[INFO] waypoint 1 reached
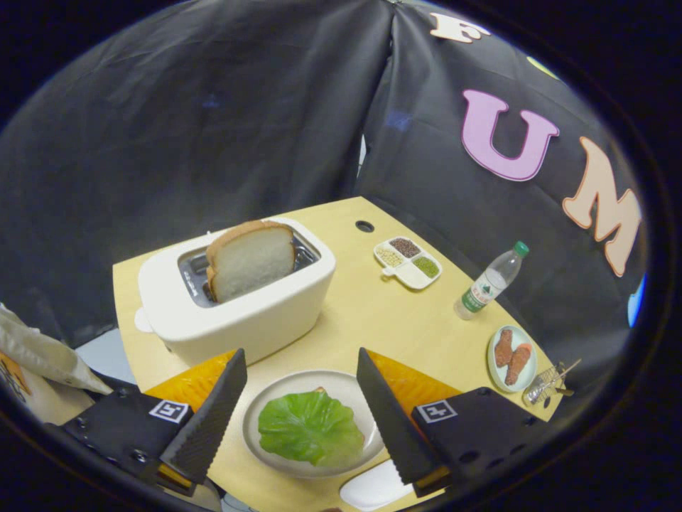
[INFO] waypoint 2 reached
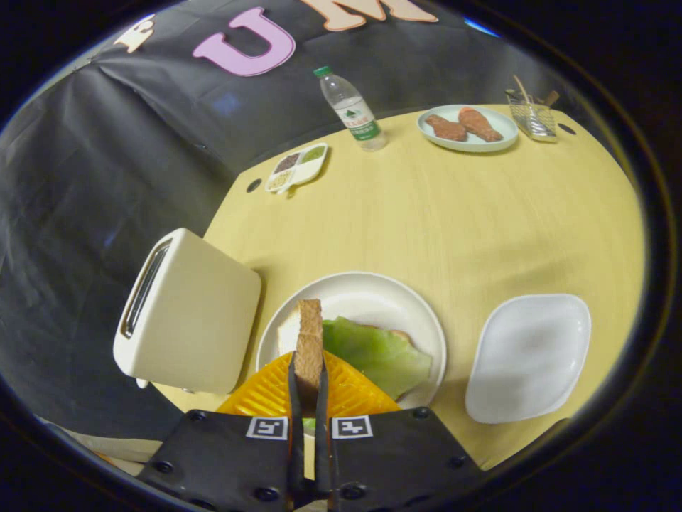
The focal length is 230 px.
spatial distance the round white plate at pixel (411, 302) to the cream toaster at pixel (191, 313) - 9 inches
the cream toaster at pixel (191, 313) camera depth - 8 inches
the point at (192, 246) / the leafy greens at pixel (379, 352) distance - 9 inches
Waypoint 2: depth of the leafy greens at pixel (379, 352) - 7 inches
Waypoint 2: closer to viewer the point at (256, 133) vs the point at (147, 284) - the point at (147, 284)
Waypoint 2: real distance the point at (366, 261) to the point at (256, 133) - 27 inches
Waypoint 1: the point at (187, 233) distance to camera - 26 inches
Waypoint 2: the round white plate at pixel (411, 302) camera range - 9 inches
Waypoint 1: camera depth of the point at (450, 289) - 21 inches
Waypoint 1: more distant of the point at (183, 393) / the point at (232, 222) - the point at (232, 222)
